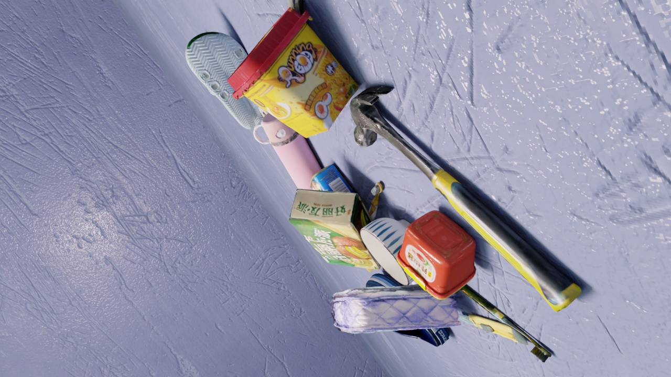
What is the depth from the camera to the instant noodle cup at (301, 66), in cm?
59.0
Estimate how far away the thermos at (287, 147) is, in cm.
98.5
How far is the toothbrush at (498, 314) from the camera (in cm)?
68.5
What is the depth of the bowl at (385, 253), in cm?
77.7
